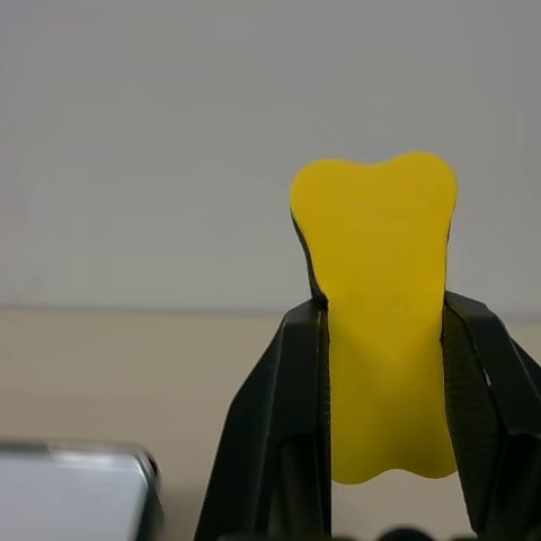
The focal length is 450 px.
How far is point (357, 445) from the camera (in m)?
0.091
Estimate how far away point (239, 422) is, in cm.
6.3
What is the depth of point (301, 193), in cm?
9.7
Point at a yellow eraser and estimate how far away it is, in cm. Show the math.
Location: (373, 220)
Endpoints: (371, 164), (392, 468)
Apparent size = √((392 - 371)² + (468 - 164)²) = 305 px
True size ≈ 6.4 cm
Distance from the camera = focal length · true size / apparent size = 450 · 6.4 / 305 = 9.4 cm
